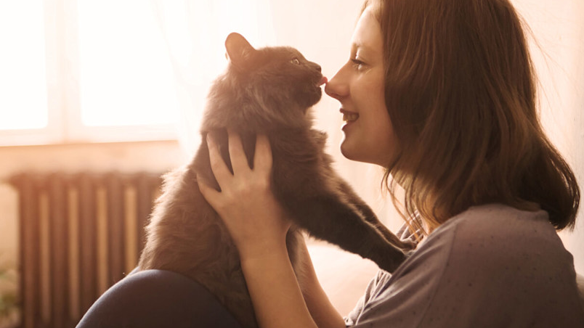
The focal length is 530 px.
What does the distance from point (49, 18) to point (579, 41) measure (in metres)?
2.97

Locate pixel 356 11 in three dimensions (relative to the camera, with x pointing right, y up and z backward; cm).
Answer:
(35, 82, -285)

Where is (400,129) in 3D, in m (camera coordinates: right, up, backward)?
(0.22, 0.07, -1.08)

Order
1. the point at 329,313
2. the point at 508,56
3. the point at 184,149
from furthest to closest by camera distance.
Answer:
the point at 184,149 > the point at 329,313 > the point at 508,56

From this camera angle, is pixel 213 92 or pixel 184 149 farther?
pixel 184 149

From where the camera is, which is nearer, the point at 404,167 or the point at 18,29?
the point at 404,167

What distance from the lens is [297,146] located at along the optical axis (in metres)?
1.30

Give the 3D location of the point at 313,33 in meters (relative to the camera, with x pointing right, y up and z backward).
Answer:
(0.12, 0.70, -2.85)

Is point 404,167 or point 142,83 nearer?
point 404,167

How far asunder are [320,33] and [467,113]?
1980mm

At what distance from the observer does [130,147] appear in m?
3.27

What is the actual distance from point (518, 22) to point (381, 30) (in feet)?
0.89

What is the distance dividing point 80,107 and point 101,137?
22cm

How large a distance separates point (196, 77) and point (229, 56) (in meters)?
1.52

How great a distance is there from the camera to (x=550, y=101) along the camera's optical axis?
4.66 ft

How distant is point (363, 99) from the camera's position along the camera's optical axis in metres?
1.13

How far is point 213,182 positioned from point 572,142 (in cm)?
86

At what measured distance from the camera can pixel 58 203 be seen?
3.07 m

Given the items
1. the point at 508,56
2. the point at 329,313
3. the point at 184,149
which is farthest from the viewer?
the point at 184,149

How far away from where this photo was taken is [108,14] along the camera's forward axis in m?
3.24

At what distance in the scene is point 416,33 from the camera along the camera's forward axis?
3.40ft

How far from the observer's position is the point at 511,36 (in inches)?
40.2

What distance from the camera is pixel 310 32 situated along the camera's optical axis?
2.85m
